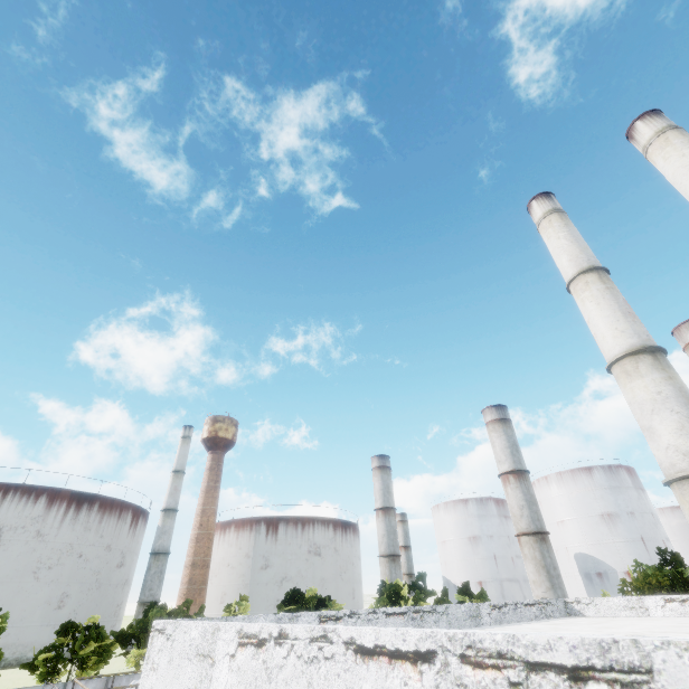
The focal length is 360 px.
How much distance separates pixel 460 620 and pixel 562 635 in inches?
519

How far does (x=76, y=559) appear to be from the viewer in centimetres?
7629

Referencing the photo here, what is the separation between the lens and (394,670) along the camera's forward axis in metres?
2.90

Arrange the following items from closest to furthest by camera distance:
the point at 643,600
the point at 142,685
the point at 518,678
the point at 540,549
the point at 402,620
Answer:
the point at 518,678
the point at 142,685
the point at 402,620
the point at 643,600
the point at 540,549

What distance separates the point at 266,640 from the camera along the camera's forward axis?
4302 mm

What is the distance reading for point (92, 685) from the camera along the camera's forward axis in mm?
27733

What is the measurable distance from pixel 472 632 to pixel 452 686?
39 centimetres

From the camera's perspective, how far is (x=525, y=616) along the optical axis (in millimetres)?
14584

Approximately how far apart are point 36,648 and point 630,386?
103786mm

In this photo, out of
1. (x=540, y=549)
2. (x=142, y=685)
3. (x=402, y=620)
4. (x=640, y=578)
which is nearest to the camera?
(x=142, y=685)

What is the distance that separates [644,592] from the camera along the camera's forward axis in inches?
757

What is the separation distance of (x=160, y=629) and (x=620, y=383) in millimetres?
22356

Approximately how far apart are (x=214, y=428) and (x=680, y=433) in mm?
75828

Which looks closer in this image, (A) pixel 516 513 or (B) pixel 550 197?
(B) pixel 550 197

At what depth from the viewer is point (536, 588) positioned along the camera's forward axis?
196ft

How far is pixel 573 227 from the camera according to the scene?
2491cm

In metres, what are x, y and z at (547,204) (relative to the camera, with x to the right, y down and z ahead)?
(14.93, -10.30, 26.70)

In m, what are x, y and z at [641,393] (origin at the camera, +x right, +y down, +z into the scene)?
(14.77, 2.46, 17.95)

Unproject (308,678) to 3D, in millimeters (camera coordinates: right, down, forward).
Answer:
(-374, 3399, 3585)

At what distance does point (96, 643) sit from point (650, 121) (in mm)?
56440

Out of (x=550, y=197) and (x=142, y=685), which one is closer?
(x=142, y=685)

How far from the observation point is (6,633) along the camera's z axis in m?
64.3

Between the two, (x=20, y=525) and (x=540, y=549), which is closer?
(x=540, y=549)
